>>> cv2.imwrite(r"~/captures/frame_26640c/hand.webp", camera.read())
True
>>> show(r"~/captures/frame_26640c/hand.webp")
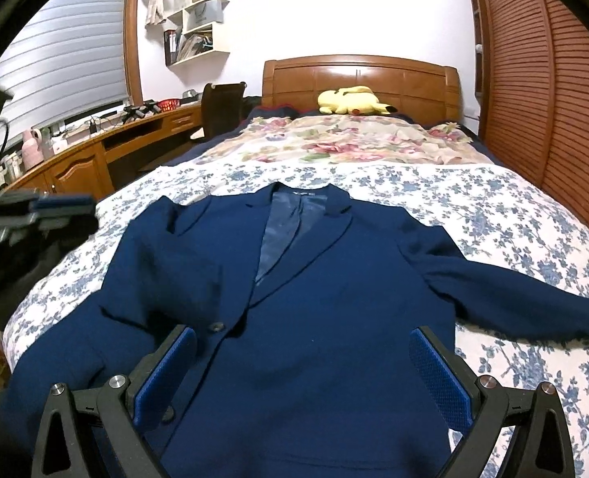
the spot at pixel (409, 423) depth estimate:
13.1 cm
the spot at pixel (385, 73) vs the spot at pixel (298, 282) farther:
The spot at pixel (385, 73)
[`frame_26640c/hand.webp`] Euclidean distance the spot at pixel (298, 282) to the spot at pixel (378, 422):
16.4 cm
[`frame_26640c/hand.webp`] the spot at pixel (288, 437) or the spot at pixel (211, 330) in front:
The spot at pixel (288, 437)
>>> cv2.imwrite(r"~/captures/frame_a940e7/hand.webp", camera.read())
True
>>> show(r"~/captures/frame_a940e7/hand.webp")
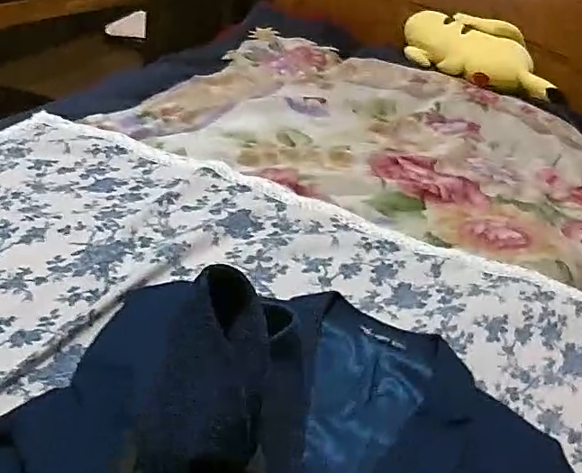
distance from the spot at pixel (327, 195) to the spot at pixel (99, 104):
46.8 cm
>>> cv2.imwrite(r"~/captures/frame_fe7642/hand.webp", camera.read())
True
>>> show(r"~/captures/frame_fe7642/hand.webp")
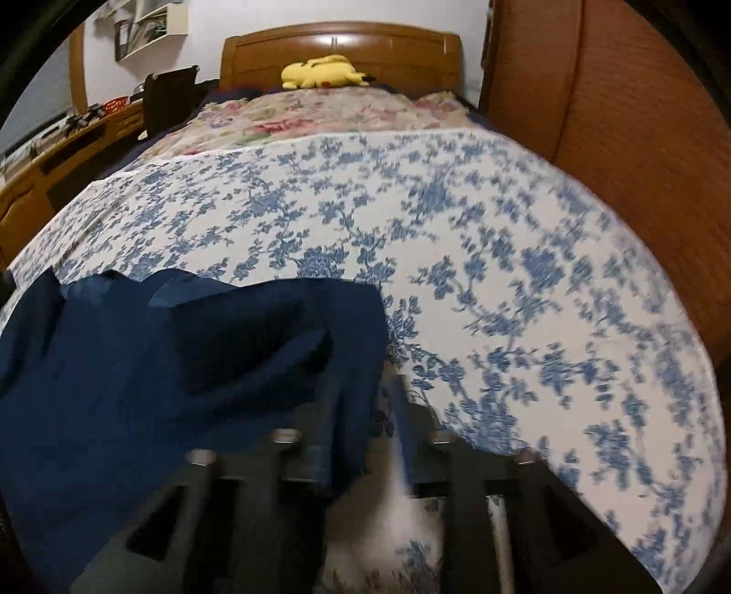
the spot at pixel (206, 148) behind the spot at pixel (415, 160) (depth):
15.5 cm
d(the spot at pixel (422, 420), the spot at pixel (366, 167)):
43.6 cm
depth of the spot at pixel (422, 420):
8.9 cm
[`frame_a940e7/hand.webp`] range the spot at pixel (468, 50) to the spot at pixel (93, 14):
115.6 cm
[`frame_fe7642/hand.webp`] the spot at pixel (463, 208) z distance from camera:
33.4 cm
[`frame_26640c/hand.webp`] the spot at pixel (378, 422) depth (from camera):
13.6 cm
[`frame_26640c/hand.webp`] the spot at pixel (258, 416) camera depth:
14.6 cm
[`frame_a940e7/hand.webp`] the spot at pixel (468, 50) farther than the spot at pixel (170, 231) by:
79.1 cm
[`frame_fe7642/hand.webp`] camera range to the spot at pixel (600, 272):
25.0 cm
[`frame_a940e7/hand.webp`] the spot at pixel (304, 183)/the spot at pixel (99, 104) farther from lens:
The spot at pixel (99, 104)
